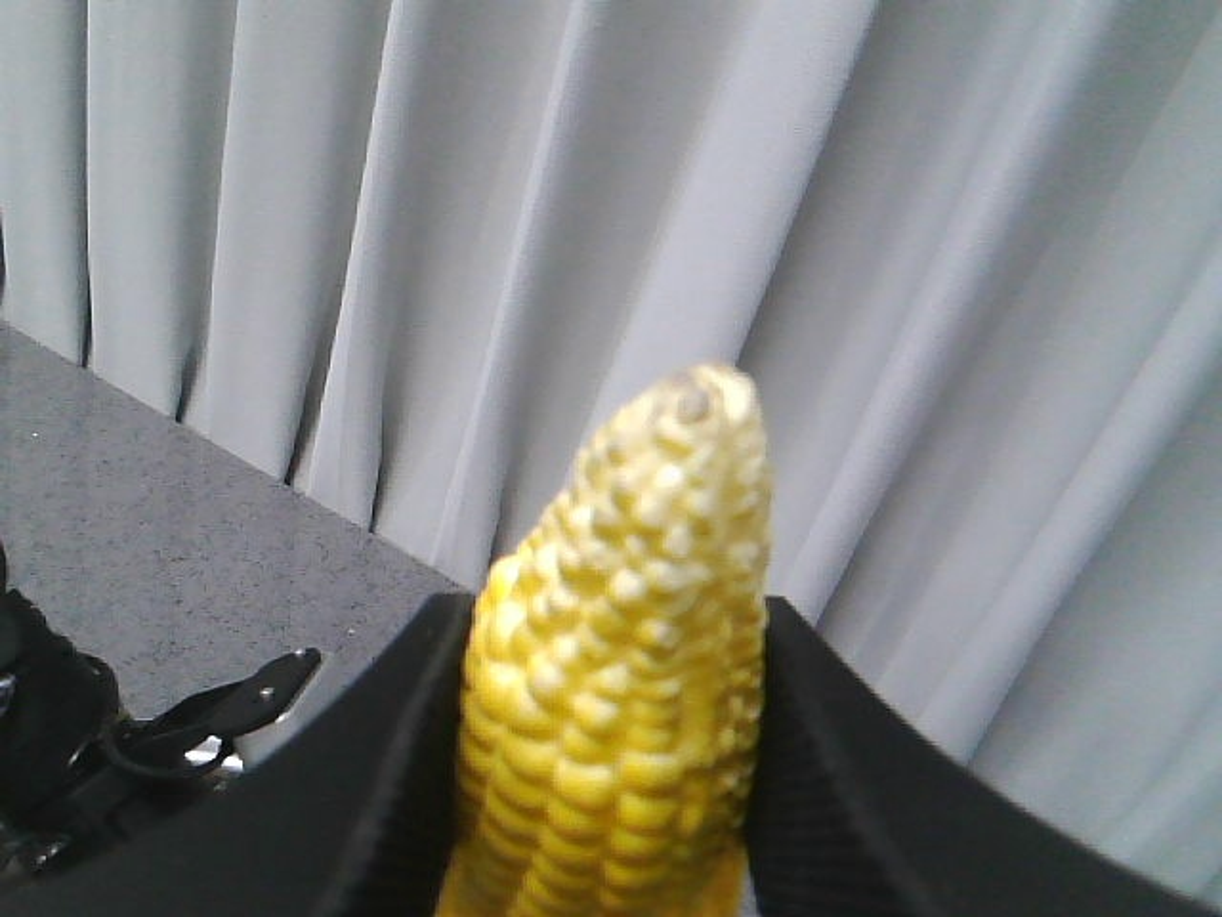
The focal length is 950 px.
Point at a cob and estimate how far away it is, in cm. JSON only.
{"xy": [613, 667], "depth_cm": 8.9}
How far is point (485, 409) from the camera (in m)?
0.688
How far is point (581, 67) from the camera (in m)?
0.555
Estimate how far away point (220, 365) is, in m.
0.812
